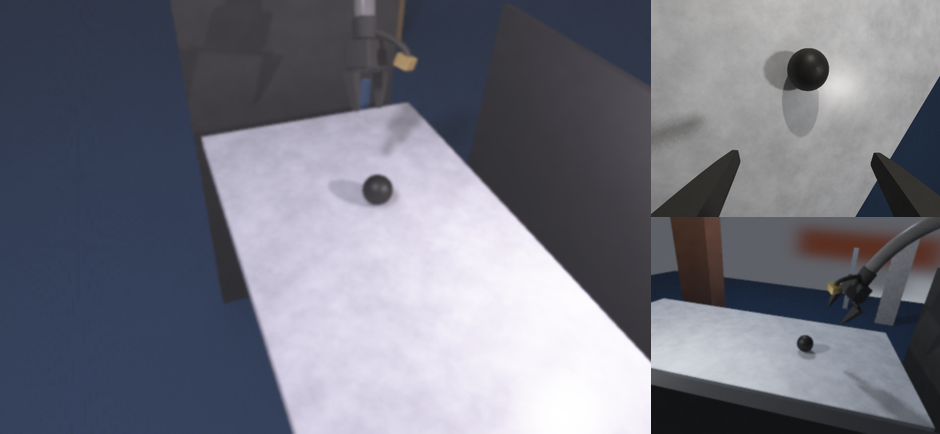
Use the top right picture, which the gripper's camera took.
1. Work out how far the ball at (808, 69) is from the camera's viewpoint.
About 21.2 cm.
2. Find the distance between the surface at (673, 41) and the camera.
I'd say 21.2 cm.
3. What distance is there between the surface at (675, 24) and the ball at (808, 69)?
Around 19.3 cm.
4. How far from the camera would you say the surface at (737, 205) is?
27.5 cm or so.
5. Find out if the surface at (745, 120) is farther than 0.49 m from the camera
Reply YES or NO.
NO
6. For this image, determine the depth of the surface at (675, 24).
Depth: 21.0 cm.
